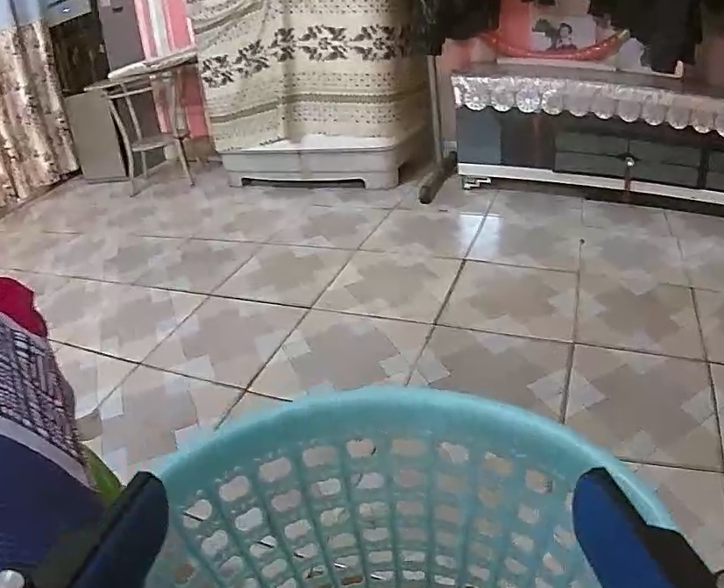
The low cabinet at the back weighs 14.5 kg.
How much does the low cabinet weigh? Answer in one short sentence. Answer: The low cabinet weighs 14.5 kg.
depth of the tiled floor at (454, 307)
No need to be exact. Answer: 4 feet
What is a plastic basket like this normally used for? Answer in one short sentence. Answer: It is normally used for holding or carrying things such as laundry.
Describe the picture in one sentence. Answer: A gripper is held over a light blue plastic basket on a tiled floor, with a cloth-covered object, a small table and a low cabinet in the background.
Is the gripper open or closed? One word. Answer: Open
